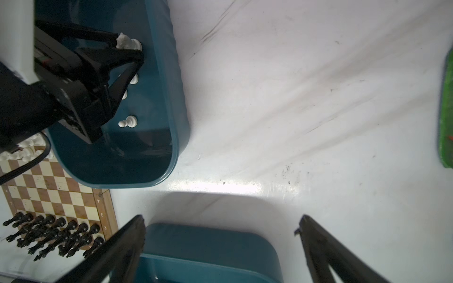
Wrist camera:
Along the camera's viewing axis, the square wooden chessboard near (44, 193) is 288mm out.
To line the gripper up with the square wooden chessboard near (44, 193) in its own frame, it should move 317mm to the left and 133mm down.
